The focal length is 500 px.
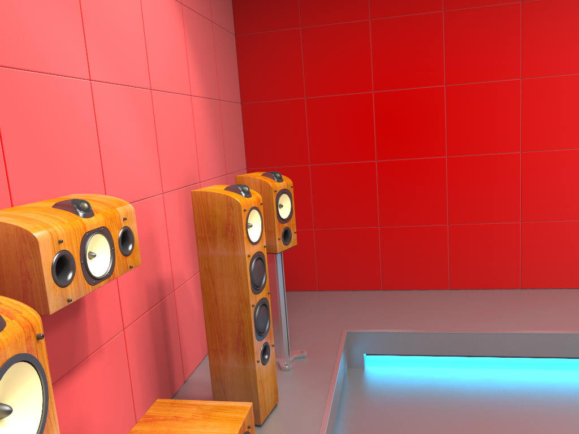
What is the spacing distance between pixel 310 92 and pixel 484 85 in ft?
4.01

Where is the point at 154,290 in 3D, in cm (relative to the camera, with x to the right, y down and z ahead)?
(-63, 34, 234)

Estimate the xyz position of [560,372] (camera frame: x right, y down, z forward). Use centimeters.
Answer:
(159, 91, 294)

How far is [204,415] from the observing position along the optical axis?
1.64 metres

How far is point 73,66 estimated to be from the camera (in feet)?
5.92

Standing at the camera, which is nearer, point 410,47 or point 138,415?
point 138,415

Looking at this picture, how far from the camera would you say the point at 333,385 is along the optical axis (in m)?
2.49

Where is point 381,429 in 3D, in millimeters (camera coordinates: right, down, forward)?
(462, 1067, 2520)

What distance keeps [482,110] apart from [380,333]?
171cm

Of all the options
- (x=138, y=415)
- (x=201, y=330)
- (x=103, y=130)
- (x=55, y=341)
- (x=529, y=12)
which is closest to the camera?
(x=55, y=341)

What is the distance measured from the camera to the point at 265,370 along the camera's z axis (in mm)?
2215

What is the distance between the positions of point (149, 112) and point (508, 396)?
7.85 ft

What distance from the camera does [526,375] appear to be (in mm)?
2939

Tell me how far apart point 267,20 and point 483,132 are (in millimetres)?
1752

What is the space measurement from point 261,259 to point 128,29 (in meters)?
1.17

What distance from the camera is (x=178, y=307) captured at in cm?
260

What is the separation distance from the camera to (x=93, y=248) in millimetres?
1525

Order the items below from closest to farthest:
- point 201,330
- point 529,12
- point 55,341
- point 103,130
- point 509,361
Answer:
1. point 55,341
2. point 103,130
3. point 201,330
4. point 509,361
5. point 529,12

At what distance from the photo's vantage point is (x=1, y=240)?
50.3 inches

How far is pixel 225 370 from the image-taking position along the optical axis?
2.19 metres

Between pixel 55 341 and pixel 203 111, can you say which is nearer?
pixel 55 341

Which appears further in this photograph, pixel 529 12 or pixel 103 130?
pixel 529 12

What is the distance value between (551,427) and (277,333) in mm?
1428
